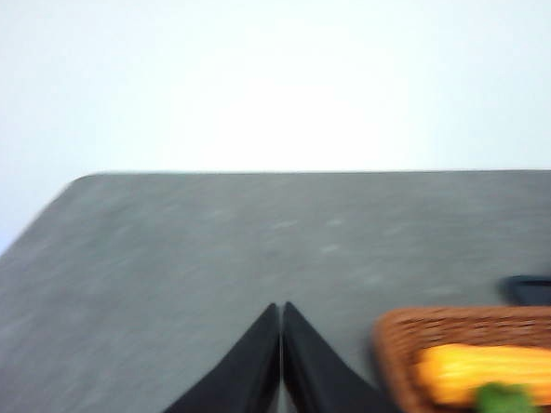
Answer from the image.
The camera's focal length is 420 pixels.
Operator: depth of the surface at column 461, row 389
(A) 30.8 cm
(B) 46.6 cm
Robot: A
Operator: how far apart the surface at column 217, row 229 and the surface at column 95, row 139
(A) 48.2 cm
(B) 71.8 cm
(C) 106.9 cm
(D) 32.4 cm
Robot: D
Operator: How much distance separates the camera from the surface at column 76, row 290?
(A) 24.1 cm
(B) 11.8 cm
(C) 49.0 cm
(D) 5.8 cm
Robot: C
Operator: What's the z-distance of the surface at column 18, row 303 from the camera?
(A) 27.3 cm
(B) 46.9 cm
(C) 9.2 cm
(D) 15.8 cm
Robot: B
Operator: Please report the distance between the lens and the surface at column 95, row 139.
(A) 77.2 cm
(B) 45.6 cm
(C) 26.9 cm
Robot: A
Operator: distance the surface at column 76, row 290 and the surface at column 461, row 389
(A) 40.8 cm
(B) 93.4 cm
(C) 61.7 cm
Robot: A
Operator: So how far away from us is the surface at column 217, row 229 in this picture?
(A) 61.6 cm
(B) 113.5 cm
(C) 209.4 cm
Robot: A
